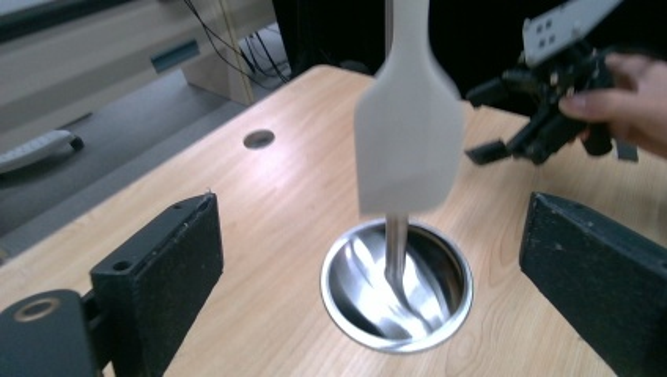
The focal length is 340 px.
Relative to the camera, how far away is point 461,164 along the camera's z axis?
0.436 meters

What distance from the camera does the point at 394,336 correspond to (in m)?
0.290

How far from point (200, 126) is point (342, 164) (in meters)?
1.402

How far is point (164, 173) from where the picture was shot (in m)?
0.489

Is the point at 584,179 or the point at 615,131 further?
the point at 584,179

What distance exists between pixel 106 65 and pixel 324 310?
4.365ft

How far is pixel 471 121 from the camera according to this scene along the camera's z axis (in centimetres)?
49.6

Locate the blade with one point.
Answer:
(409, 134)

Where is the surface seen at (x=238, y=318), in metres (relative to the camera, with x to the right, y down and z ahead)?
(-0.089, 0.124, 0.322)

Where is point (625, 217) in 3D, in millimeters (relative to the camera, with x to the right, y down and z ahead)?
(305, 31, 351)

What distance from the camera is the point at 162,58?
1361 millimetres

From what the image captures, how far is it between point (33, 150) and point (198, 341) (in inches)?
66.51

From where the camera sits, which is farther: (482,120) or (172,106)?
(172,106)

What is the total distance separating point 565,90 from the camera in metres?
0.285

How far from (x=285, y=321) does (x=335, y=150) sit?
0.250 metres

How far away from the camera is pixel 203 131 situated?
1.635 metres

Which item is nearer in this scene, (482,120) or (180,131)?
(482,120)

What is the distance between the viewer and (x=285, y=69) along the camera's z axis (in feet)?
6.455
